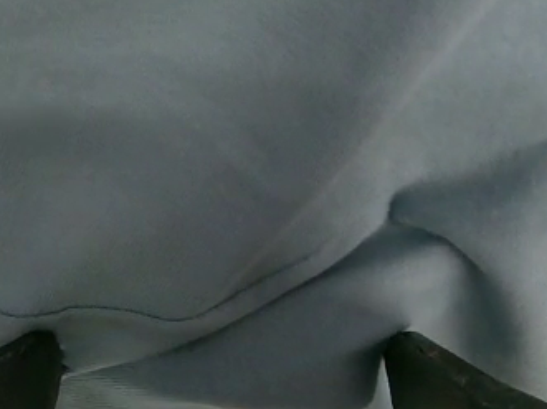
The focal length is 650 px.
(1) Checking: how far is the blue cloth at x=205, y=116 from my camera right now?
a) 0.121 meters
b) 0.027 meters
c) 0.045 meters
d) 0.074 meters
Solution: a)
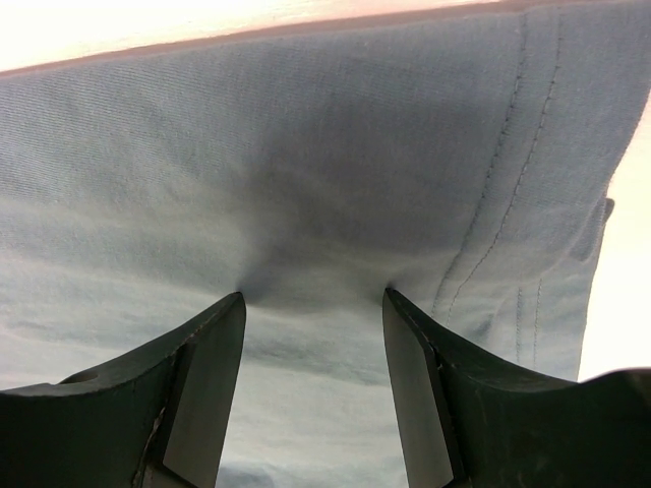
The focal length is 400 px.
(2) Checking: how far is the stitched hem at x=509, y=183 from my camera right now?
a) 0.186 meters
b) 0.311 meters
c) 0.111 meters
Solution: c)
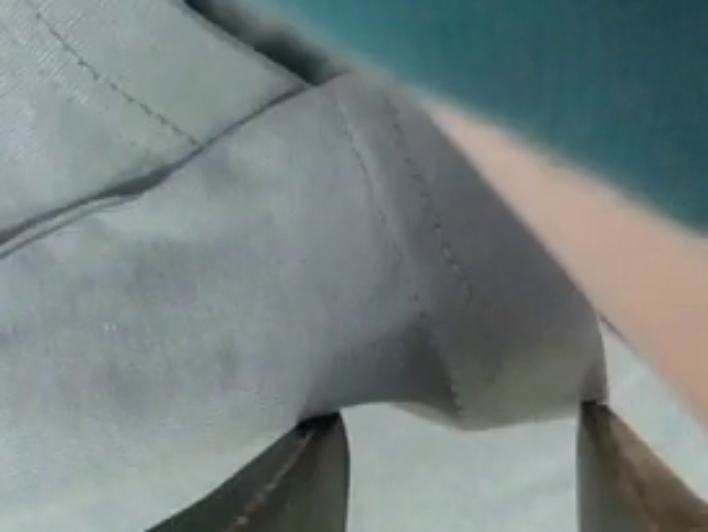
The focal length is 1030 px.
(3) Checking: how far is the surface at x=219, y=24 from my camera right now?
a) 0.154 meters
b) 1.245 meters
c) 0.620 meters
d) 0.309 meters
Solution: a)
